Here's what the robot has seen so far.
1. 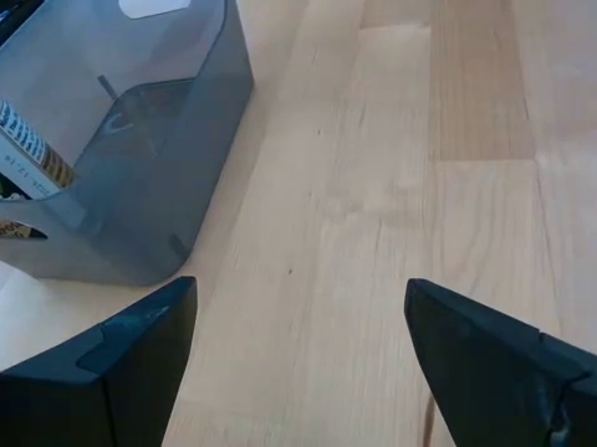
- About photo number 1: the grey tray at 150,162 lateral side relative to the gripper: left
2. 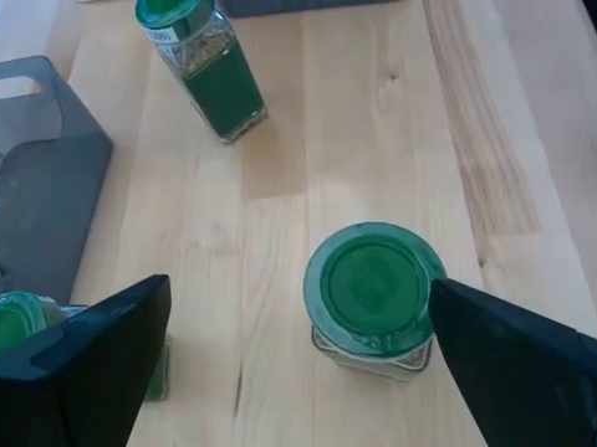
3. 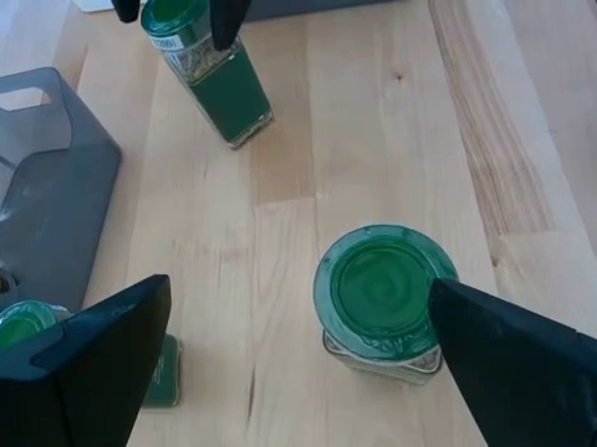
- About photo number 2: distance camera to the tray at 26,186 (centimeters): 34.2
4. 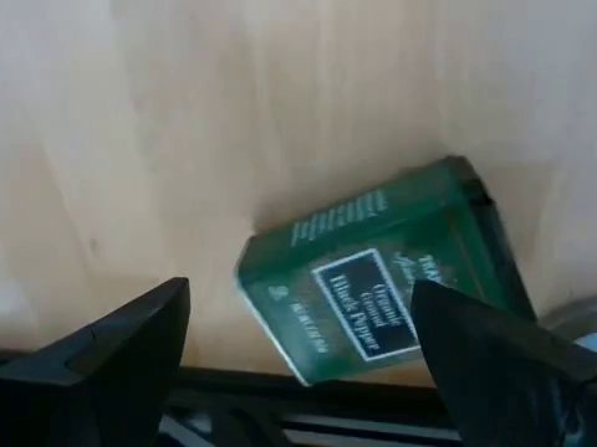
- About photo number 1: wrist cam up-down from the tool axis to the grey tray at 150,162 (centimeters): 2.3 up
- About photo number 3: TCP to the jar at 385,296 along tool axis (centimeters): 1.2
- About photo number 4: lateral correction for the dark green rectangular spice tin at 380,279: right
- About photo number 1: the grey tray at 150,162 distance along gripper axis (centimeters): 7.6
